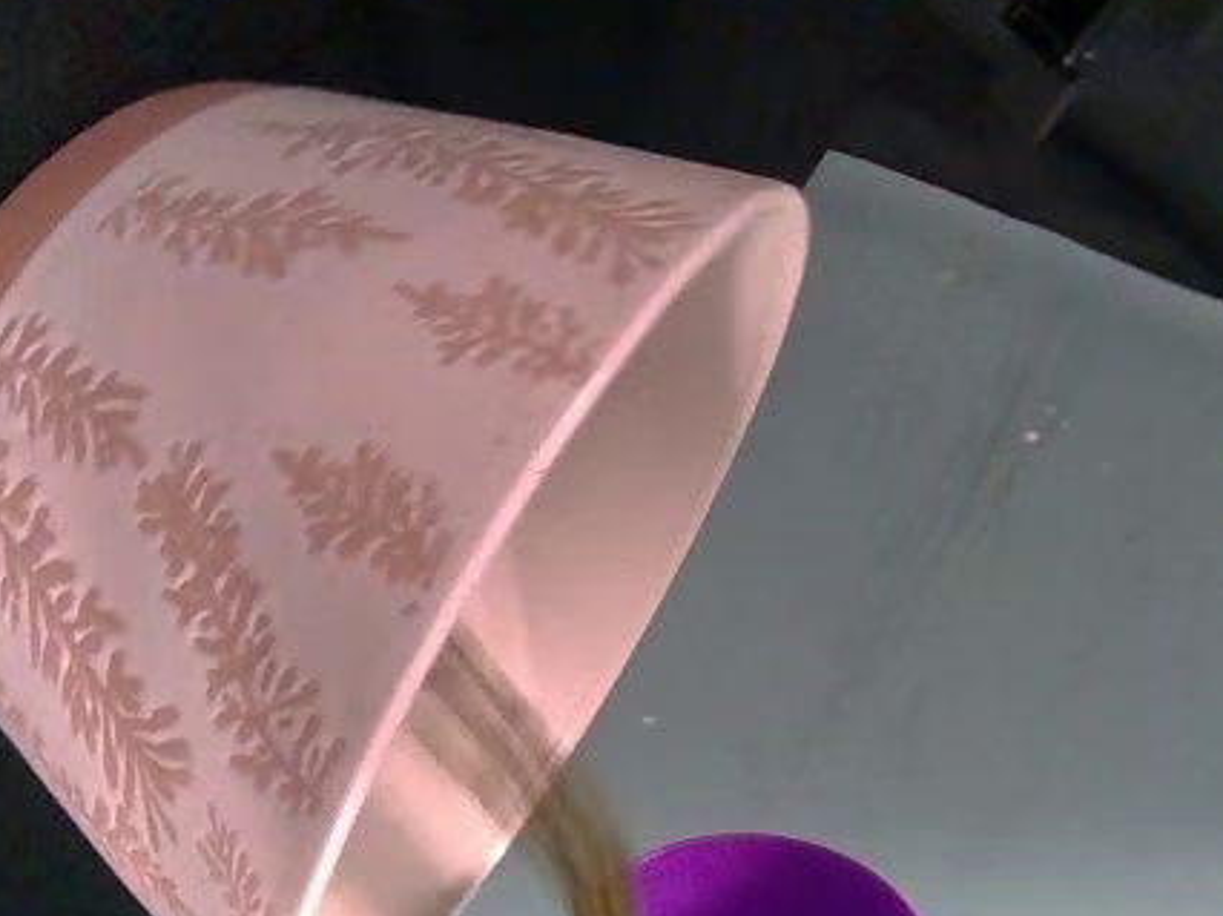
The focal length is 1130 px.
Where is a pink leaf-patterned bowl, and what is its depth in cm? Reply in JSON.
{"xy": [179, 524], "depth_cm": 10.7}
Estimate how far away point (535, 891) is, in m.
0.73
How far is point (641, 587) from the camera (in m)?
0.22
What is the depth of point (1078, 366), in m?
0.84
